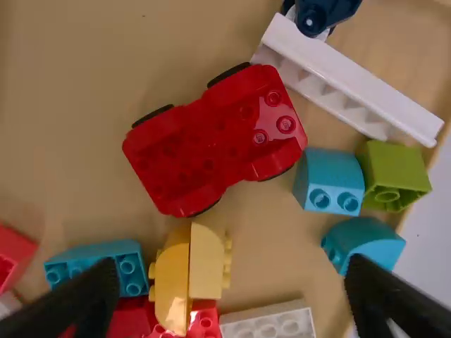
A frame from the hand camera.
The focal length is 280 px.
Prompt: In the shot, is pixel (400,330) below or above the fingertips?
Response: below

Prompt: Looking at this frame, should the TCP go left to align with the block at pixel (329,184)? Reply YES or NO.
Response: NO

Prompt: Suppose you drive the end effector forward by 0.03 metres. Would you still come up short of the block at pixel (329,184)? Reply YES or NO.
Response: YES

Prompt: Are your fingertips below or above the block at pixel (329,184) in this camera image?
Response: below

